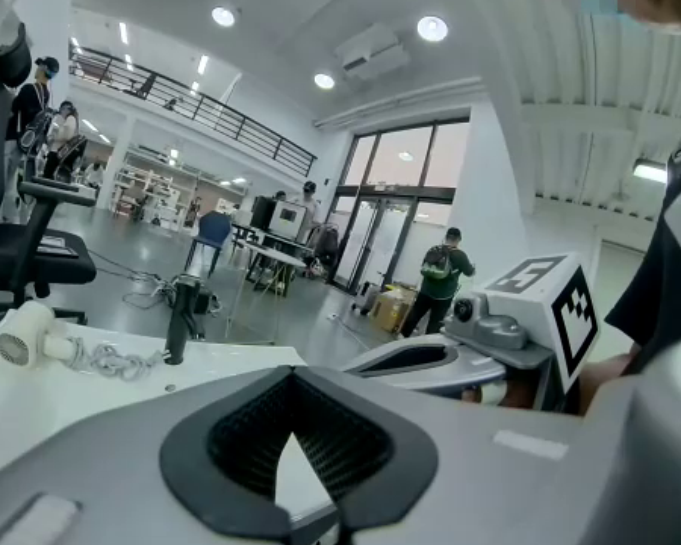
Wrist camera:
Question: between point column 298, row 312 and point column 488, row 150 which is further from camera
Answer: Point column 488, row 150

Question: between point column 200, row 152 and point column 489, row 312 which is further from camera
Answer: Point column 200, row 152

Question: between point column 127, row 344 and point column 164, row 84 which is further from camera
Answer: Point column 164, row 84

Question: Length of the straight line joining point column 164, row 84 and point column 339, row 258?
Answer: Approximately 19.8 feet

